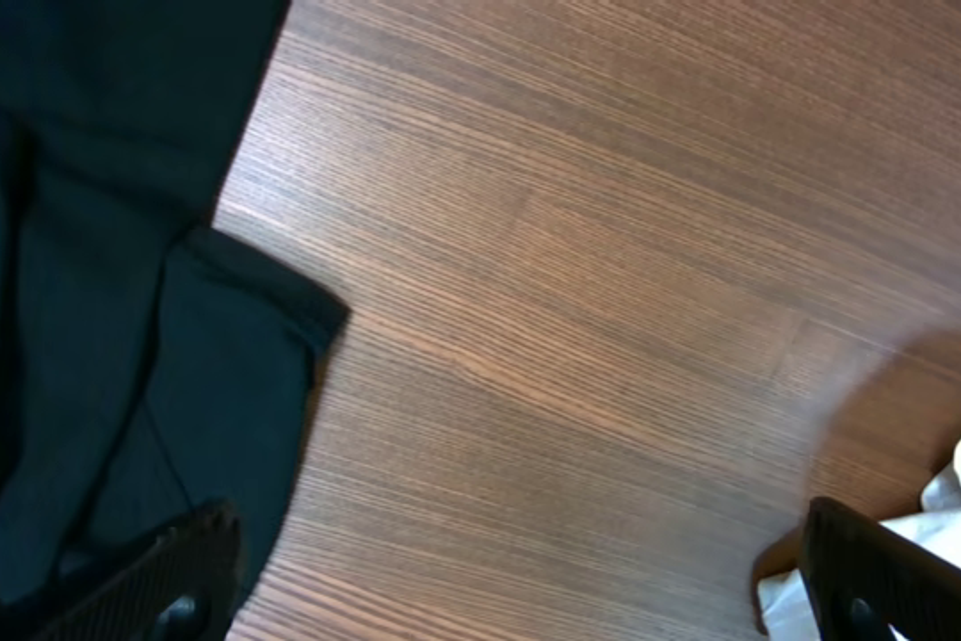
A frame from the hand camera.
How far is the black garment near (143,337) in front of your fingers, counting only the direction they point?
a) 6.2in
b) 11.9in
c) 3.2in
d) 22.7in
a
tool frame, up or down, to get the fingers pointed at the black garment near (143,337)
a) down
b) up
a
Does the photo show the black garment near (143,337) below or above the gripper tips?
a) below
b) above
b
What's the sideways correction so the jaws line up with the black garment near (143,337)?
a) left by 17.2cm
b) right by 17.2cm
a
